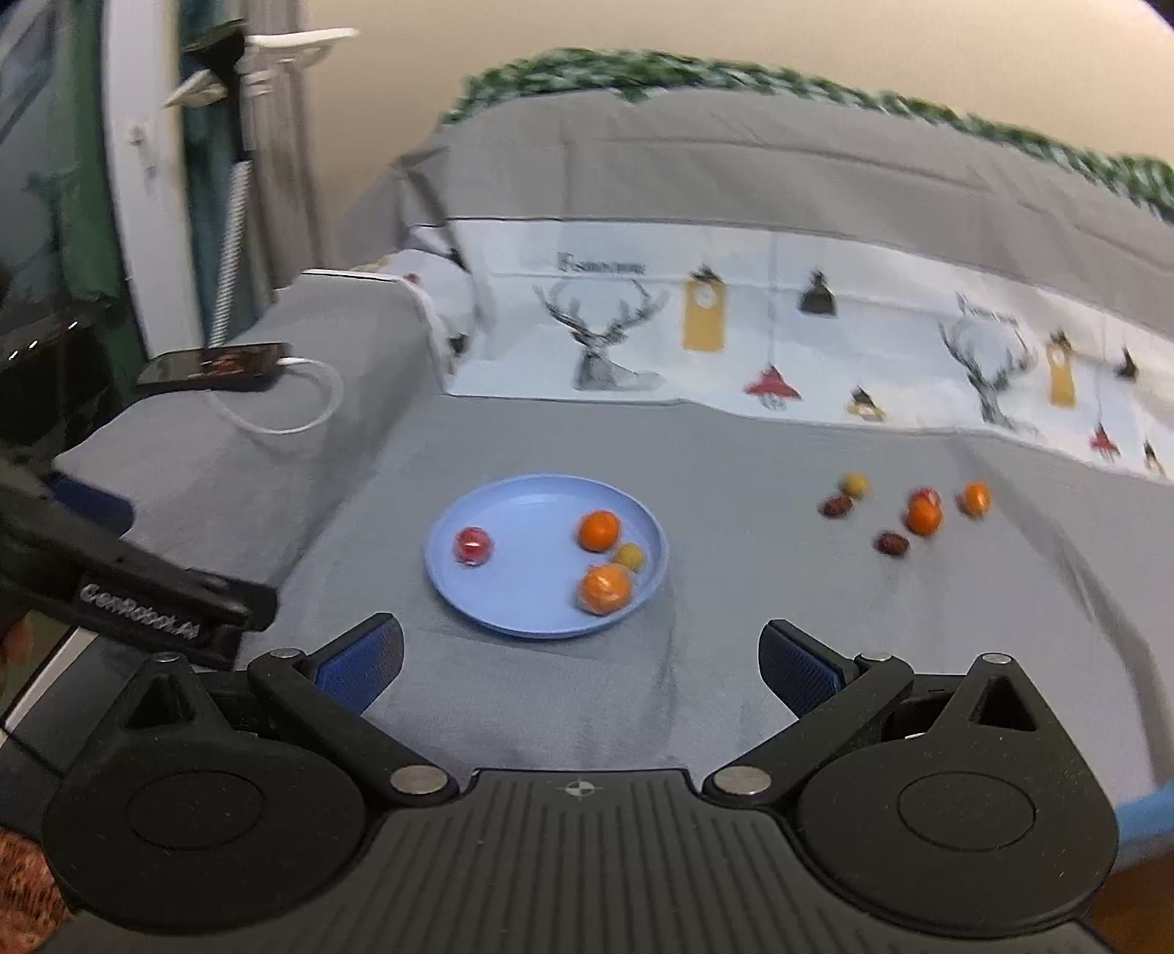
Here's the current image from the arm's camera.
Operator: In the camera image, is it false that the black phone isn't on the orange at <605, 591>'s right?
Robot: no
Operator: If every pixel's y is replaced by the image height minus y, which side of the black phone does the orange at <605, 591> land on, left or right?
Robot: right
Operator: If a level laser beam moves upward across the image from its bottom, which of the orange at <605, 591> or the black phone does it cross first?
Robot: the orange
